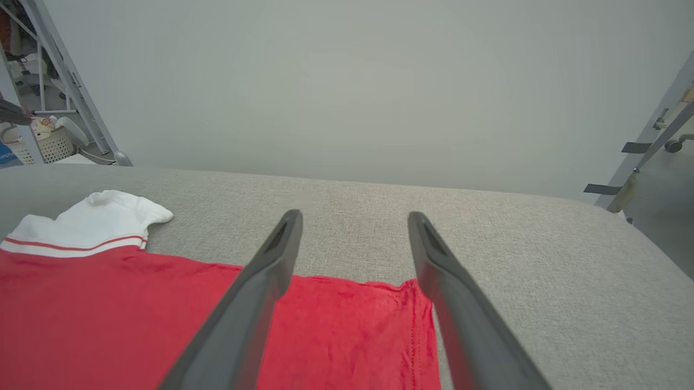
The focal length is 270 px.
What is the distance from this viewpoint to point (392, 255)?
0.815ft

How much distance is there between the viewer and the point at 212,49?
0.46 metres

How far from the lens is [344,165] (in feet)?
1.79

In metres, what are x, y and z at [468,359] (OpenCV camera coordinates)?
(0.027, 0.037, 0.059)

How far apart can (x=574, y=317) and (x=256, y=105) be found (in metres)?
0.54

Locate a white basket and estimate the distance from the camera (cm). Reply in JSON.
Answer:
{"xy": [44, 144], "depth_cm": 97.6}

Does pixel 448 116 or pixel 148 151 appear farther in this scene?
pixel 148 151

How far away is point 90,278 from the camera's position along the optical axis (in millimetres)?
217

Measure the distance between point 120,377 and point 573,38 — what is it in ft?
1.95

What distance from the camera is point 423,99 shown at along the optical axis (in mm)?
439

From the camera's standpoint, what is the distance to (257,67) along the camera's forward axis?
0.47m

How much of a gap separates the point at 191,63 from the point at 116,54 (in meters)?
0.17

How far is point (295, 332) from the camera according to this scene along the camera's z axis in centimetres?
18.8

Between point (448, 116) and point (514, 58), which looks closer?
point (514, 58)

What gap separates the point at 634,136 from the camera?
408 mm

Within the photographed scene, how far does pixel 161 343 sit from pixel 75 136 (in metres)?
1.45

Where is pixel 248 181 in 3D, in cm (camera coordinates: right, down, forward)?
(-12.8, -1.7, 35.3)

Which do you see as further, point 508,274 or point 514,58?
point 514,58

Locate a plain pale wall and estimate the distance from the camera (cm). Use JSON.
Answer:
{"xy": [347, 82], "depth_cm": 44.7}
